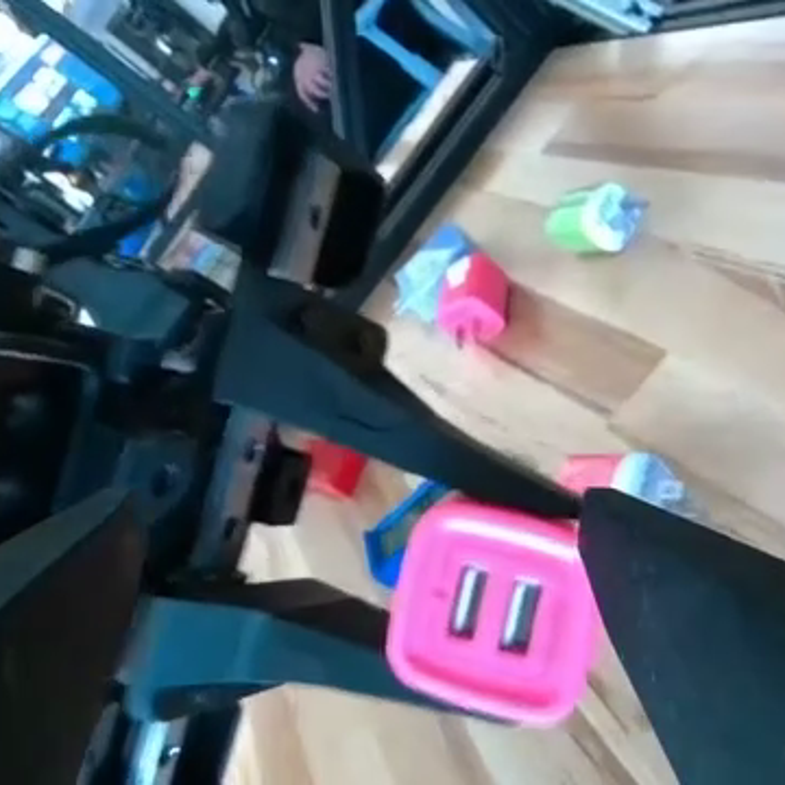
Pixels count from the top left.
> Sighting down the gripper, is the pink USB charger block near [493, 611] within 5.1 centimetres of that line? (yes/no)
Yes.
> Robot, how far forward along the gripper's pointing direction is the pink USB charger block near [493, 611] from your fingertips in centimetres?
0.6 centimetres.
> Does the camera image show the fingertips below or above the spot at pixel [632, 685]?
Above.
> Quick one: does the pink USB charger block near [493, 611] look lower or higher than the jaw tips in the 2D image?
Lower.
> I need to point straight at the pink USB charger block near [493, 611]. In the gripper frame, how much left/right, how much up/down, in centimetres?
Right: 2.1 centimetres and down: 2.1 centimetres.
